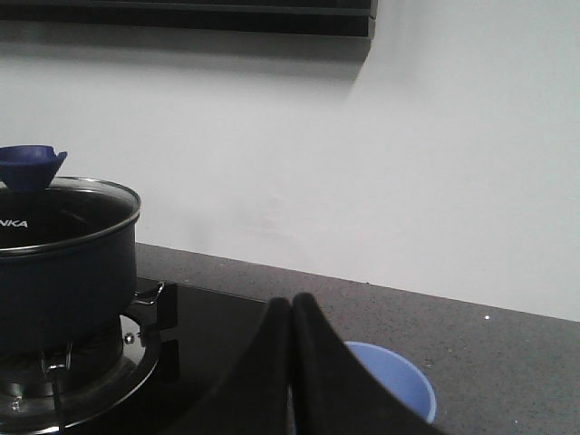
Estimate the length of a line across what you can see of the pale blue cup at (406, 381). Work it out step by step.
True size: about 6.5 cm
Opposite edges: (363, 342), (437, 410)
Size in pixels = sqrt((437 - 363)^2 + (410 - 342)^2) = 100 px
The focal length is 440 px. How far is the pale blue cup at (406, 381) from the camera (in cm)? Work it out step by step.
Distance from the camera = focal length * true size / size in pixels = 440 * 6.5 / 100 = 28.6 cm
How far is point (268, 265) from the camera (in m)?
0.629
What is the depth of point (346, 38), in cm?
50.8
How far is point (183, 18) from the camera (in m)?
0.464
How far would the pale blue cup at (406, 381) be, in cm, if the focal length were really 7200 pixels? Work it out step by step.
Distance from the camera = focal length * true size / size in pixels = 7200 * 6.5 / 100 = 468.0 cm
